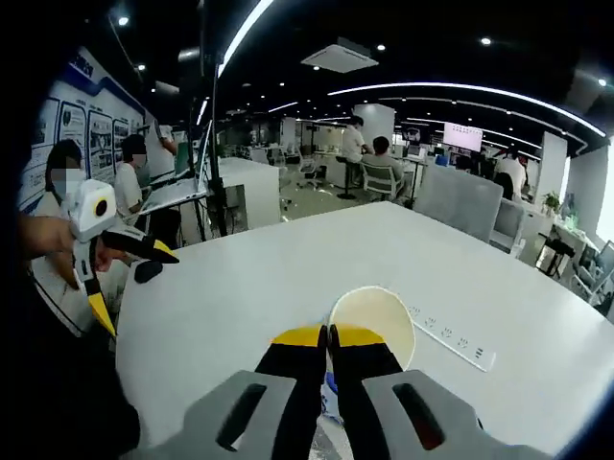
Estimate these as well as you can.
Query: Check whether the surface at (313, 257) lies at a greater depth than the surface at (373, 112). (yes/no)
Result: No
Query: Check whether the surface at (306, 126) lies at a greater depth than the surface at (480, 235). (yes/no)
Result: Yes
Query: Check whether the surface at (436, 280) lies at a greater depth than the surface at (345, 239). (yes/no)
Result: No
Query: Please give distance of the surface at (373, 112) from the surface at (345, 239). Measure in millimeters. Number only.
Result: 5352
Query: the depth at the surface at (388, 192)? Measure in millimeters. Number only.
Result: 2797
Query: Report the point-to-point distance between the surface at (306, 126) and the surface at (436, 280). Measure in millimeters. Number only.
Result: 5816
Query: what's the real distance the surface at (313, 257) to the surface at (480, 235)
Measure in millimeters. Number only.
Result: 821
